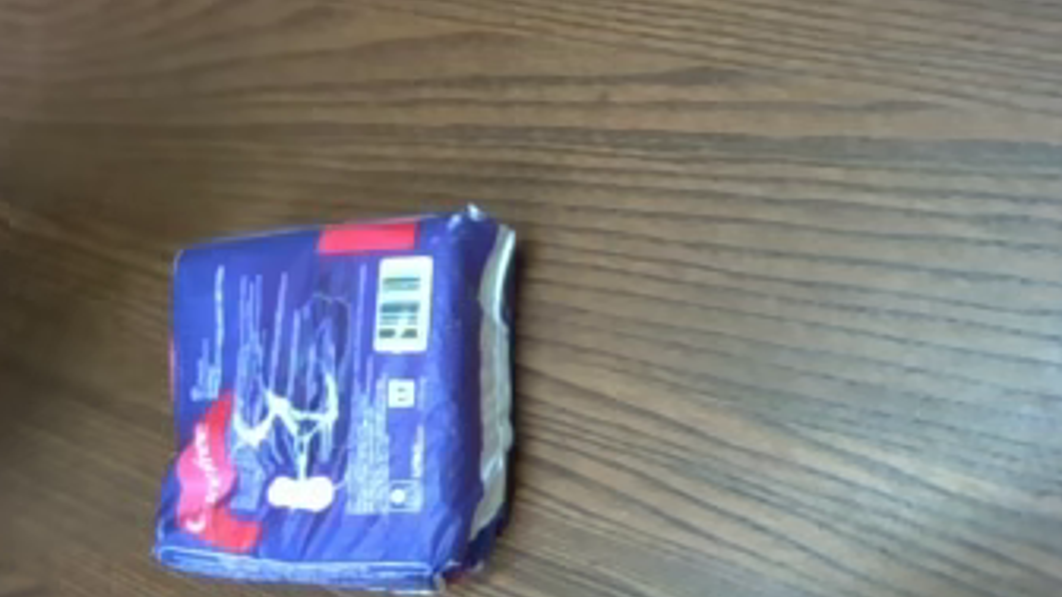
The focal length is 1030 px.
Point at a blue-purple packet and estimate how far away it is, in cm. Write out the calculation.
Position in the image: (333, 491)
Edges: (326, 586), (352, 227)
Size in pixels = sqrt((352 - 326)^2 + (586 - 227)^2) = 360 px
Physical size ≈ 12.3 cm
Depth = focal length * physical size / size in pixels = 1030 * 12.3 / 360 = 35.2 cm
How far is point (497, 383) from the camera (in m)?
0.365
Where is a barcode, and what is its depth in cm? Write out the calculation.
Position in the image: (402, 270)
Edges: (400, 353), (405, 258)
Size in pixels = sqrt((405 - 400)^2 + (353 - 258)^2) = 95 px
Physical size ≈ 3.2 cm
Depth = focal length * physical size / size in pixels = 1030 * 3.2 / 95 = 34.7 cm
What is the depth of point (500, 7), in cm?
41.6
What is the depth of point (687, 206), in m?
0.377
